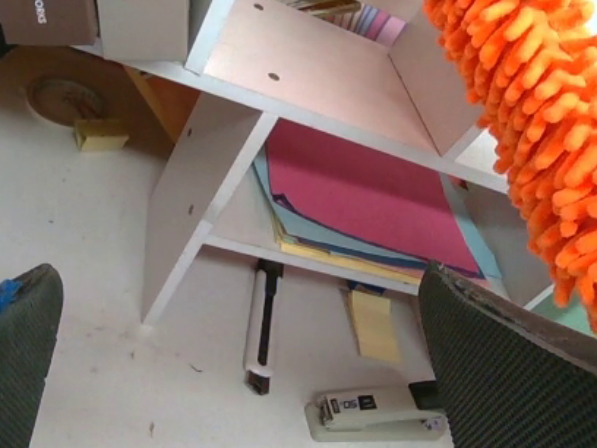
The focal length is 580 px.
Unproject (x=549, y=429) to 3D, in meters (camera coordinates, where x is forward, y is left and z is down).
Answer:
(0.090, -0.037, 0.031)

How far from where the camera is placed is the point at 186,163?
489 mm

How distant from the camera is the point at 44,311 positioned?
131 mm

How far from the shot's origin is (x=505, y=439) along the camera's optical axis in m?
0.105

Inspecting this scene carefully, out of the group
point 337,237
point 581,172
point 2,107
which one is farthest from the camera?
point 2,107

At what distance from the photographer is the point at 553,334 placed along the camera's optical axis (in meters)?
0.102

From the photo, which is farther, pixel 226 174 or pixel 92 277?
pixel 92 277

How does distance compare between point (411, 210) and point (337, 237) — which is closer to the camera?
point (337, 237)

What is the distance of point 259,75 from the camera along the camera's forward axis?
0.349 m

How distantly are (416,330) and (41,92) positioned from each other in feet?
1.640

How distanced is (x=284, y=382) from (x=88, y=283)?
195 mm

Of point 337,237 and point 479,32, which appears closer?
point 479,32

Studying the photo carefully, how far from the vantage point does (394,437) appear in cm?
53.4

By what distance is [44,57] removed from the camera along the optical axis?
2.199ft

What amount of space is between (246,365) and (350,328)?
145 mm

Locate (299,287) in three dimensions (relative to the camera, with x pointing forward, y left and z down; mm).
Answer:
(613, 0, 67)

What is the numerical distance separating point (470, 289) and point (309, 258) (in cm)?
33.5

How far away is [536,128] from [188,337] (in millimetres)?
344

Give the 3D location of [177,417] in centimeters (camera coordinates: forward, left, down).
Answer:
(44.7, 9.5, 15.2)

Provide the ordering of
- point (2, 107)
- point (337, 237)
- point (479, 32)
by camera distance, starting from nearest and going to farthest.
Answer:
1. point (479, 32)
2. point (337, 237)
3. point (2, 107)

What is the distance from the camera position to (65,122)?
2.003 ft

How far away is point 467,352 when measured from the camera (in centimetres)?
12.1

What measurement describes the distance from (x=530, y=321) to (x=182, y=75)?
25.5 cm
